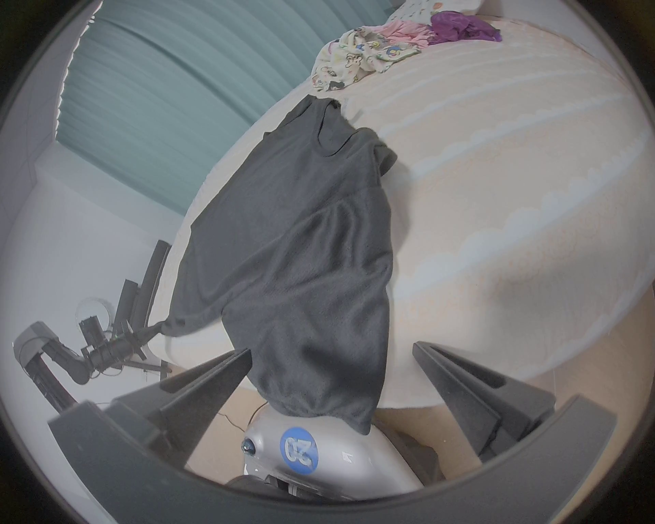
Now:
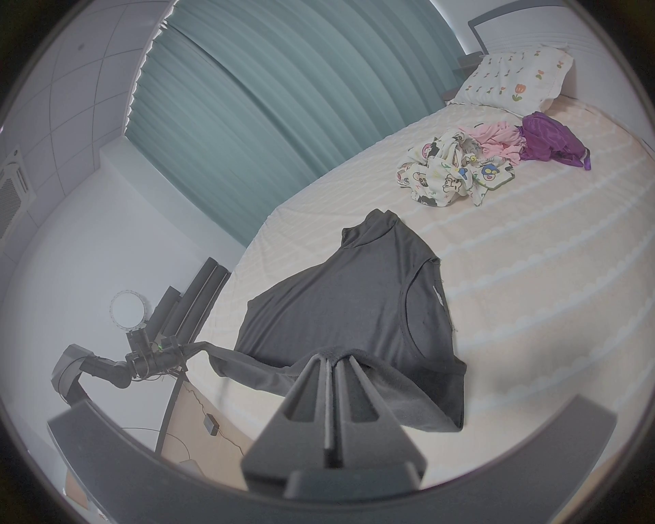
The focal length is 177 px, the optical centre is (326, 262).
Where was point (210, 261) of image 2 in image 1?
[161, 243]
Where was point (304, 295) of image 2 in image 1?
[227, 200]
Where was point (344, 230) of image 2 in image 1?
[263, 135]
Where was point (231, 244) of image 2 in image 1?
[179, 221]
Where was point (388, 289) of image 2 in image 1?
[295, 147]
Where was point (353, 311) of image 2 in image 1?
[265, 180]
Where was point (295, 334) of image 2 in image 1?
[217, 232]
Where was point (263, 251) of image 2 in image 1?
[201, 201]
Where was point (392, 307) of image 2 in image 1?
[297, 155]
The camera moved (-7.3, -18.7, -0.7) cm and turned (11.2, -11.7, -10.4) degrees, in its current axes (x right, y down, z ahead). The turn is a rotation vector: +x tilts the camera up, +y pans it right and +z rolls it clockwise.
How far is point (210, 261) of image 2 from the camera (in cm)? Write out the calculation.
Same point in image 1: (161, 243)
Lens distortion: too large to triangulate
Depth by eye ≈ 219.5 cm
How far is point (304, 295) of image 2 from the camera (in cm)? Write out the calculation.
Same point in image 1: (227, 200)
Lens distortion: too large to triangulate
Depth by eye ≈ 44.5 cm
